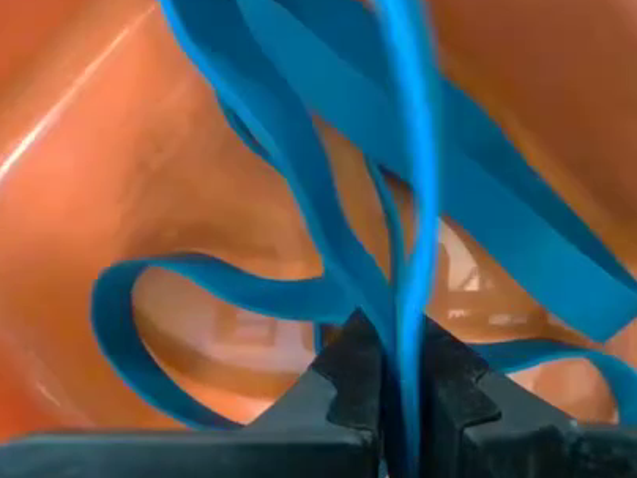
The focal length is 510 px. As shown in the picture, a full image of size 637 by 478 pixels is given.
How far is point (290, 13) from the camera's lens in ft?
0.389

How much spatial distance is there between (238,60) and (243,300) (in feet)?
0.202

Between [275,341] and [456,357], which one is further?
[275,341]

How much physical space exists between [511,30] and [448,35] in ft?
0.079

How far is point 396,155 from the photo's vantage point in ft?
0.407

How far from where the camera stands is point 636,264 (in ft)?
0.434

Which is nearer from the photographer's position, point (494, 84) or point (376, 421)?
point (376, 421)

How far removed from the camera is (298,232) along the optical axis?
146 mm

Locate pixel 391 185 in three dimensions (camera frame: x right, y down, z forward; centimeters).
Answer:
(2.0, -1.5, 13.9)

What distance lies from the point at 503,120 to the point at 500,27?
3.1 cm

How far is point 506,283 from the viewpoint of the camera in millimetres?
141

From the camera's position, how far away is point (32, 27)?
0.132 metres

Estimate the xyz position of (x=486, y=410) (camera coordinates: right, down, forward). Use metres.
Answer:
(0.021, 0.021, 0.061)

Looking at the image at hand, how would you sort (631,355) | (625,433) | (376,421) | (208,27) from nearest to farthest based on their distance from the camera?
1. (625,433)
2. (376,421)
3. (208,27)
4. (631,355)

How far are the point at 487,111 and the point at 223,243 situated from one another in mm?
82

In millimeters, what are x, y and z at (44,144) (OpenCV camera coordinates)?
(-78, -27, 148)

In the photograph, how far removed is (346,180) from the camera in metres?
0.141

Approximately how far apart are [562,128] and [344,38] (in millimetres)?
56

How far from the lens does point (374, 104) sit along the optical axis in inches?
4.75

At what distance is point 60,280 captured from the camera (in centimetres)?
15.3

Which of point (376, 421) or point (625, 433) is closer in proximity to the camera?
point (625, 433)

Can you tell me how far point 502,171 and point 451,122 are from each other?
0.058 feet

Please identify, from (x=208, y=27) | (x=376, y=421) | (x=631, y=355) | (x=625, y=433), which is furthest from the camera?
(x=631, y=355)
